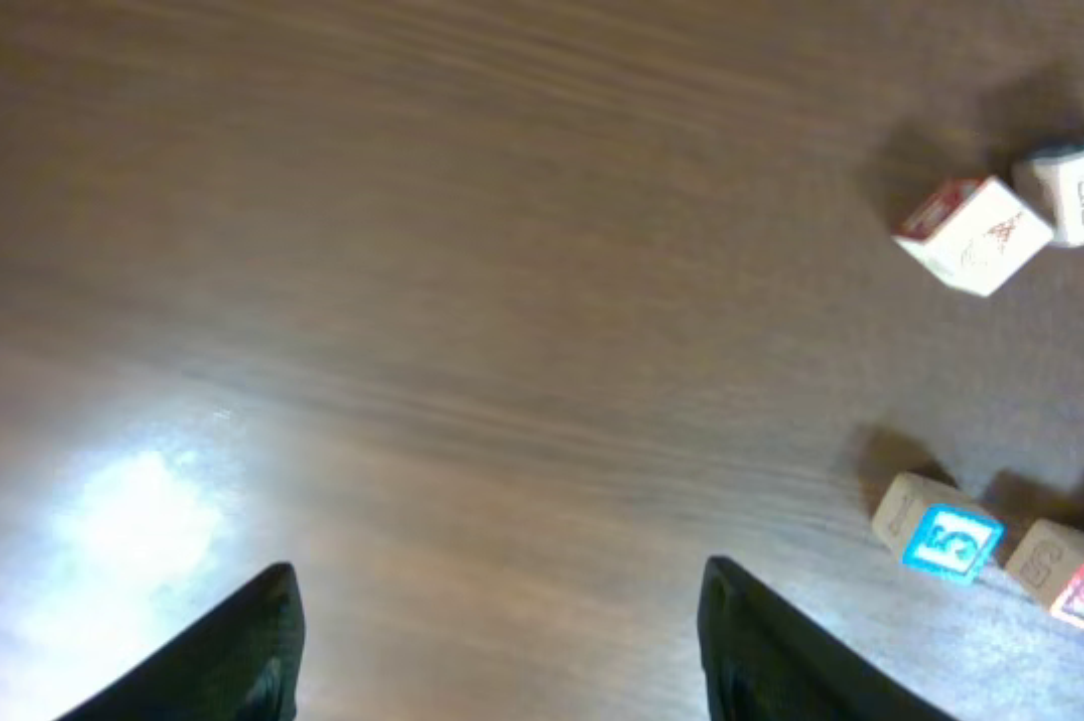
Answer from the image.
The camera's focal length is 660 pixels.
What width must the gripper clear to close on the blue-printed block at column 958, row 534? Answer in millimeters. About 30mm across.
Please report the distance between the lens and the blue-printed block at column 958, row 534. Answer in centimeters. Its depth is about 26.1cm.
